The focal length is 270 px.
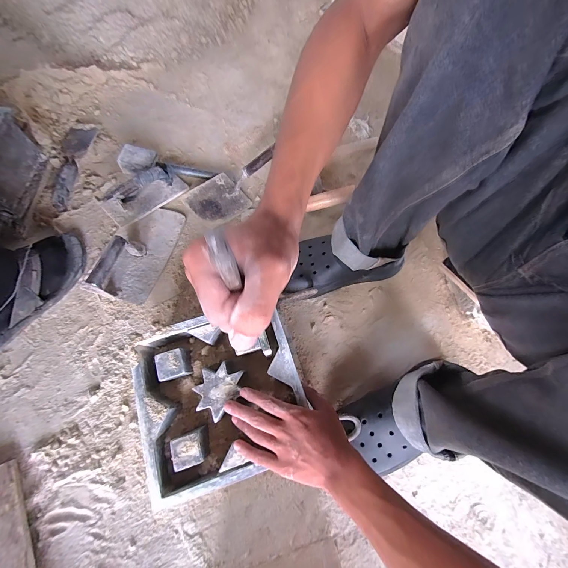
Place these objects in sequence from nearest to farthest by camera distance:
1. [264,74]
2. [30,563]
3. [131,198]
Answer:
[30,563], [131,198], [264,74]

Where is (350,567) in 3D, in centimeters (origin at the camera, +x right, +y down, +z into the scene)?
(10.4, 44.2, 41.8)

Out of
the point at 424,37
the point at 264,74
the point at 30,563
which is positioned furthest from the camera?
the point at 264,74

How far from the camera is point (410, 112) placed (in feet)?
0.698

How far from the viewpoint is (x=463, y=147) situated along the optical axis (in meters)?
0.220

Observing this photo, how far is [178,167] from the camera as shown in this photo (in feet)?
2.130

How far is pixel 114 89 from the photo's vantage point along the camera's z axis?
754 millimetres

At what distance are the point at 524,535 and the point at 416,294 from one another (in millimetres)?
426

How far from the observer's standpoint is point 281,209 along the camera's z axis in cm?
20.5

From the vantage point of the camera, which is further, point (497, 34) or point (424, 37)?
point (424, 37)

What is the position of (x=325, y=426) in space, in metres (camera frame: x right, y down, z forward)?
(0.053, 0.184, 0.347)

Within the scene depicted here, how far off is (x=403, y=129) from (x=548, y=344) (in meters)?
0.260

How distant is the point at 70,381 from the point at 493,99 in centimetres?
69.9

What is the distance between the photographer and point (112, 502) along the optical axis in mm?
446

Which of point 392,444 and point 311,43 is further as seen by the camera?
point 392,444

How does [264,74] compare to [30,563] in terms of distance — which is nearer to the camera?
[30,563]

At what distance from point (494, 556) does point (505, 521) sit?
0.055 meters

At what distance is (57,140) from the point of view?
673 mm

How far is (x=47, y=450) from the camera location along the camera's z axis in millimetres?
459

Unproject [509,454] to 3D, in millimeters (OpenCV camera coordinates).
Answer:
(164, 124, 195)

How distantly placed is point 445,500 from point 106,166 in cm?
99.3

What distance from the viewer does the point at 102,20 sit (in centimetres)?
79.0

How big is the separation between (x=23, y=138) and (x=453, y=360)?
40.52 inches
